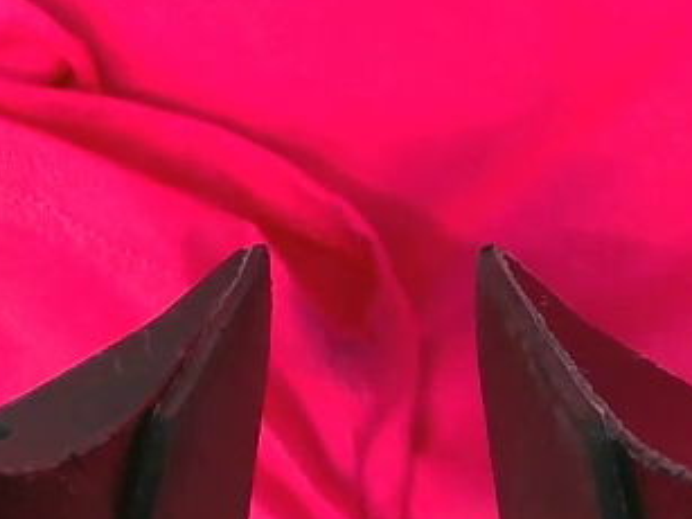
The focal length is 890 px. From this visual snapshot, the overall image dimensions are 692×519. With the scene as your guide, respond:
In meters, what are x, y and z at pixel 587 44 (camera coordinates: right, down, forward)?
(0.043, -0.038, 0.152)

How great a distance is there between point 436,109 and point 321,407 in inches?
2.53

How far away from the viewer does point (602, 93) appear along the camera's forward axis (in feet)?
0.506

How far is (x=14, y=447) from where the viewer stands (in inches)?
2.81

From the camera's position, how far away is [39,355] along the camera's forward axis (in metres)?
0.180

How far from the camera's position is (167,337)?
10.5 cm

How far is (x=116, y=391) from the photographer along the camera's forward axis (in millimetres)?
89

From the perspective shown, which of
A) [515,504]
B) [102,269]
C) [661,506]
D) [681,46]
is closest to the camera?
[661,506]

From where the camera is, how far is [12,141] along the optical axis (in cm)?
16.5

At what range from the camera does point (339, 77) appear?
0.547 feet

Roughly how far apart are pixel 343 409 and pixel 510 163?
0.060 m

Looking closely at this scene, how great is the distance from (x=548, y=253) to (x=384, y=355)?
0.127 feet

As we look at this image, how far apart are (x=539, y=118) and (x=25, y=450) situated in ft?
0.374

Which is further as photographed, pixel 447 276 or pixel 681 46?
pixel 447 276

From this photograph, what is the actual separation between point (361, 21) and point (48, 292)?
0.079 meters

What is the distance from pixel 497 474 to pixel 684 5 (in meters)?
0.083

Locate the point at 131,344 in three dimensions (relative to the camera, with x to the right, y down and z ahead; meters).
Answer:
(-0.024, 0.009, 0.103)

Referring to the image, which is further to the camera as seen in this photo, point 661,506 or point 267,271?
point 267,271

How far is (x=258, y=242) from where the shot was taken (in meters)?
0.170

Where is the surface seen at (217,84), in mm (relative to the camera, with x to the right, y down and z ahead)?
(-25, -34, 173)

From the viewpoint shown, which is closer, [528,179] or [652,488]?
[652,488]

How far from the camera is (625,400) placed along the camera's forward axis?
0.085m

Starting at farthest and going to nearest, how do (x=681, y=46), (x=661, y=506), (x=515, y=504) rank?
(x=681, y=46), (x=515, y=504), (x=661, y=506)
